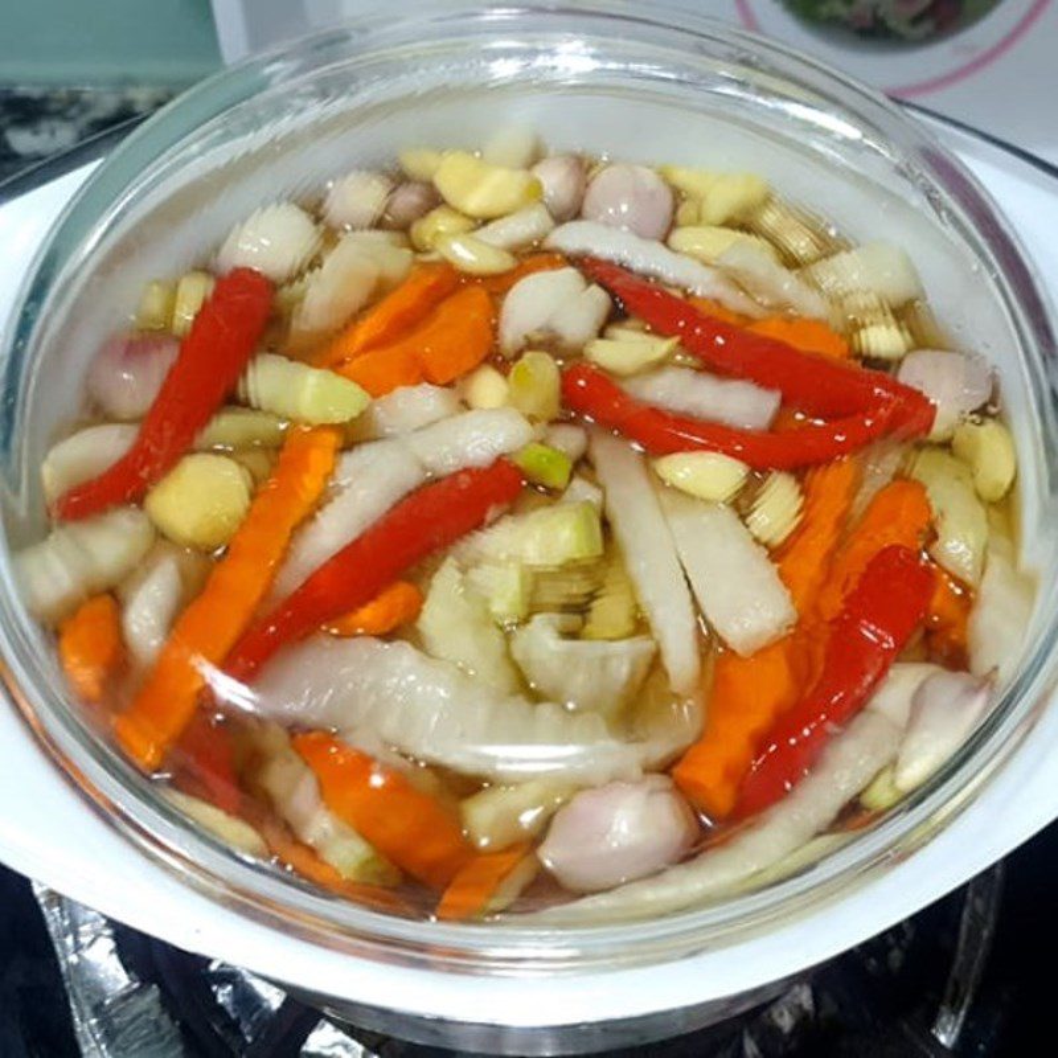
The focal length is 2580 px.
is the orange carrot stick seen at x=770, y=665 behind the spot at x=509, y=65 depth-wise
Write 1 for yes and 0 for no. Answer: 0
how far the shallot bulb seen at x=618, y=835 from the spot at x=1009, y=230 Answer: That's roughly 15.2 cm.
Need depth of the red chili pepper seen at x=762, y=353 from the camera. Answer: 48.8 cm, roughly.
Say whether the spot at x=720, y=82 sits closer to the lens than the shallot bulb seen at x=618, y=835 does. Write 1 for yes and 0 for no. Answer: 0
What is the distance between the orange carrot stick seen at x=770, y=665 and the red chili pepper seen at x=762, y=353, measured point to point? Answer: 6.6 cm
Could you estimate how far the spot at x=1009, y=230 is from the camera? Answer: 50.7 cm from the camera.
